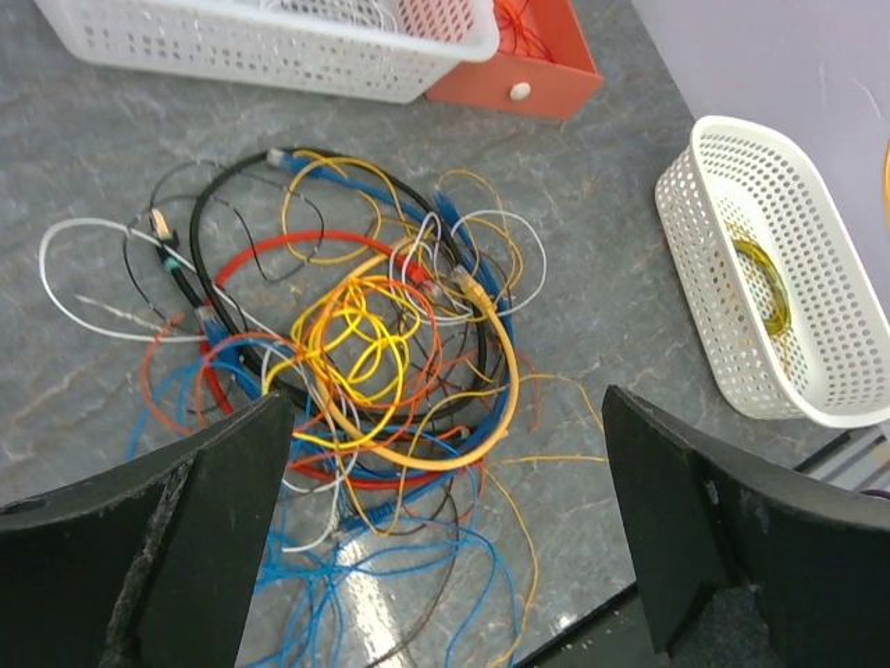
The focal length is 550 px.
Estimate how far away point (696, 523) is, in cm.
9.4
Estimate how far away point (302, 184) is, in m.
0.44
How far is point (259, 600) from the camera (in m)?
0.33
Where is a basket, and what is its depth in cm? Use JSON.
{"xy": [743, 177], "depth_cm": 70.2}
